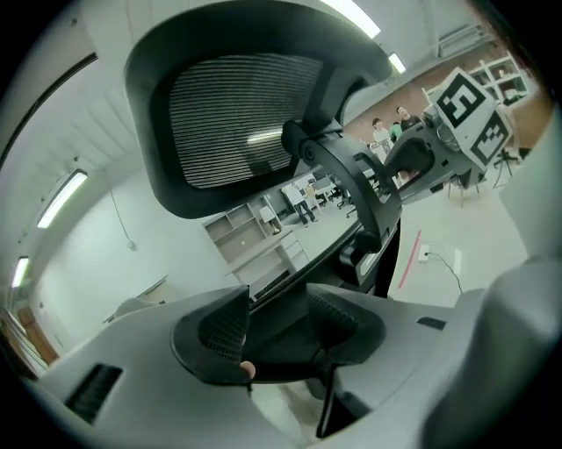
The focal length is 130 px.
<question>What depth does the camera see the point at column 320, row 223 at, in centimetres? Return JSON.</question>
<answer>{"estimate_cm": 335.2}</answer>
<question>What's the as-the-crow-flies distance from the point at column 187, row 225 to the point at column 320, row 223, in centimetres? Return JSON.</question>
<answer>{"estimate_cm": 288.8}</answer>
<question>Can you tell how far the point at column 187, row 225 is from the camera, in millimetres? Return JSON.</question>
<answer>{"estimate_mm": 1466}</answer>
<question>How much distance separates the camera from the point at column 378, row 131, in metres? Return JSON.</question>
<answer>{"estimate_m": 2.229}</answer>
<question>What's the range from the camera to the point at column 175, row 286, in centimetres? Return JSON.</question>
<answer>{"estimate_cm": 131.8}</answer>
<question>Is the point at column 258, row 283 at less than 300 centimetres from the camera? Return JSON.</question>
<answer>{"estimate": true}</answer>
